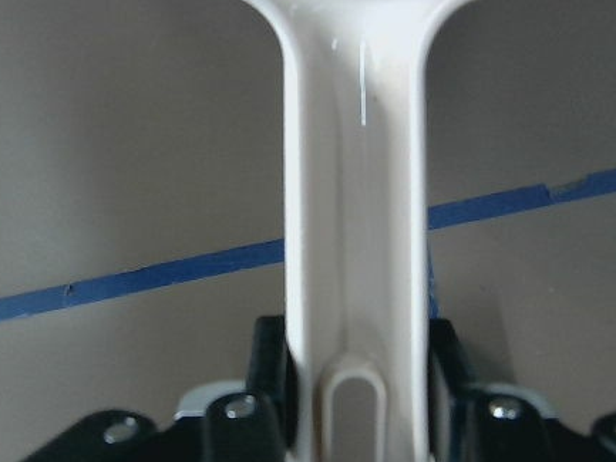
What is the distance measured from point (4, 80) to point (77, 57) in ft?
0.091

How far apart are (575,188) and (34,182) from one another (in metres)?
0.213

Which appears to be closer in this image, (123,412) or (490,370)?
(123,412)

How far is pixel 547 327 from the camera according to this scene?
28.0cm

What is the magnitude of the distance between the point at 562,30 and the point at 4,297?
0.789 feet

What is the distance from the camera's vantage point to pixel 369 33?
0.156 m

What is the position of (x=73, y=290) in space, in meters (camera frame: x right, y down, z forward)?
(-0.093, 0.024, 0.261)

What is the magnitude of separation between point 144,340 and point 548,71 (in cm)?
19.2

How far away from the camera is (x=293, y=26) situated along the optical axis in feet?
0.499

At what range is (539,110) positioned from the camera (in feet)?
0.845

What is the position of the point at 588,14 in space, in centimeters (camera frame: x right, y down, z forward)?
(10.8, -8.3, 25.0)

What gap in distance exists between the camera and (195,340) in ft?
0.883

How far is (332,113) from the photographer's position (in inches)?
6.04

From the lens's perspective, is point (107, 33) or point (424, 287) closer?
point (424, 287)

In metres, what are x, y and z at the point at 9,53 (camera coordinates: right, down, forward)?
(-0.108, -0.065, 0.235)

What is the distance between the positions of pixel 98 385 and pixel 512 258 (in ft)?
0.582

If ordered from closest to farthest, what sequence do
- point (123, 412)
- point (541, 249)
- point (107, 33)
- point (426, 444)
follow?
point (123, 412)
point (426, 444)
point (107, 33)
point (541, 249)

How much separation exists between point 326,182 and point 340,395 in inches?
1.89

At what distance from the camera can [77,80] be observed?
23.9cm

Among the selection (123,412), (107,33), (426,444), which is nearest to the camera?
(123,412)

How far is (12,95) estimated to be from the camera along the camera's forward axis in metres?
0.239

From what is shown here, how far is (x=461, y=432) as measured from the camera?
118 millimetres

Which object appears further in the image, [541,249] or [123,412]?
[541,249]
